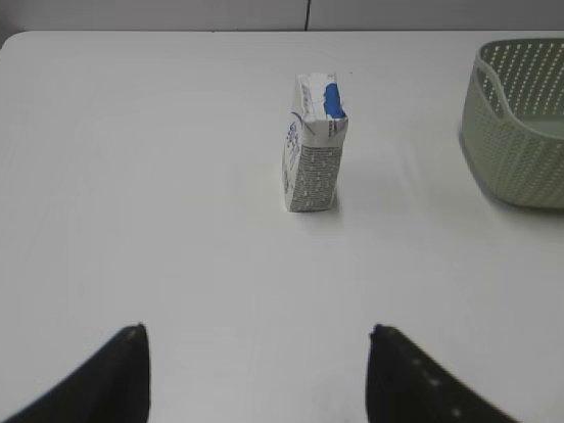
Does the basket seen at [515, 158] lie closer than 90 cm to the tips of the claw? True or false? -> true
